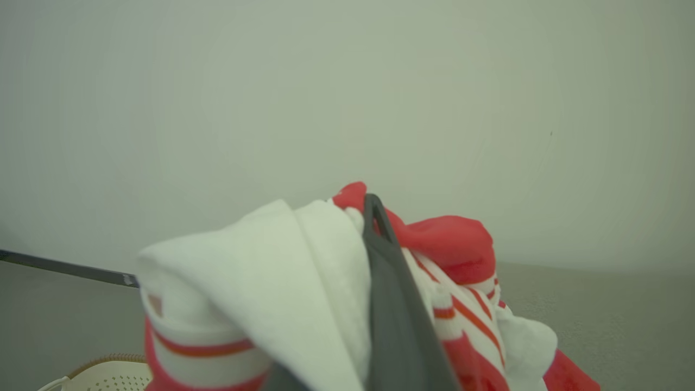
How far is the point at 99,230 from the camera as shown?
1.954ft

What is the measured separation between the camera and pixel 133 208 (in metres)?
0.577

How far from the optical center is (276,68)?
1.565 feet
